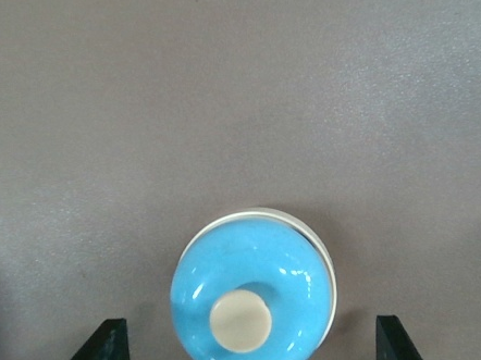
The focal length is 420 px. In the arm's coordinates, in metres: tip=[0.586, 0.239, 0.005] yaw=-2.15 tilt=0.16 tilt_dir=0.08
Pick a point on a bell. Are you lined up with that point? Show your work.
Bell: pixel (254, 310)
Going straight down, the gripper lands at: (252, 324)
Offset right in the picture ≈ 0.005 m
Offset up in the picture ≈ 0.014 m
Picture right, in the arm's axes = (cos(yaw), sin(yaw)) = (cos(-2.15), sin(-2.15)) = (-0.547, -0.837)
Picture up, in the arm's axes = (-sin(yaw), cos(yaw)) = (0.837, -0.547)
Move = offset right × picture right + offset up × picture up = 0.005 × (-0.547, -0.837) + 0.014 × (0.837, -0.547) = (0.009, -0.012) m
Target = tip + move = (0.586, 0.239) + (0.009, -0.012) = (0.595, 0.227) m
Length of the move = √(0.009² + (-0.012)²) = 0.015 m
Lined up (within 0.02 m)? 0.015 < 0.02, so yes
